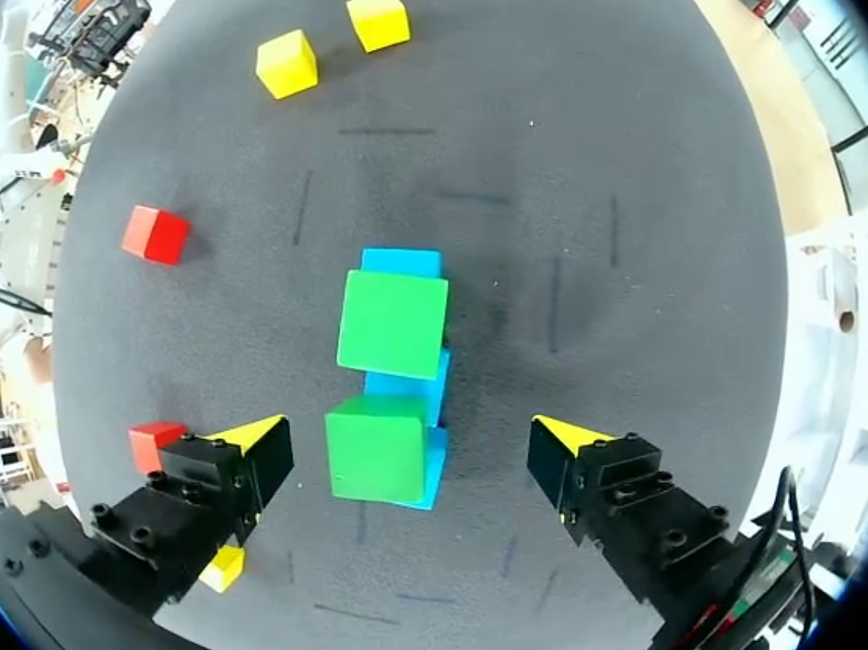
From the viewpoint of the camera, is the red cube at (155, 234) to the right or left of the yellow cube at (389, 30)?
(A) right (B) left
(B) left

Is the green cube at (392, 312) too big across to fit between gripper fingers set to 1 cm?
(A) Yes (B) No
(A) Yes

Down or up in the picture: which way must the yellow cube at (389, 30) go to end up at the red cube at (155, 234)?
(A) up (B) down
(B) down

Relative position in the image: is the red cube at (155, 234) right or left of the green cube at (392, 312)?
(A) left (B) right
(A) left

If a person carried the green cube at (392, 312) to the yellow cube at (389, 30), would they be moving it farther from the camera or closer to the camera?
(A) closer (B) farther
(B) farther

